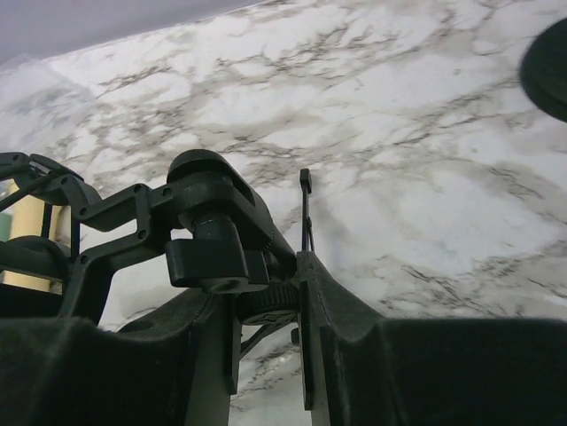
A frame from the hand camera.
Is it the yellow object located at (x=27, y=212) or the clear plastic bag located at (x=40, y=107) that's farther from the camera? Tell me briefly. the clear plastic bag
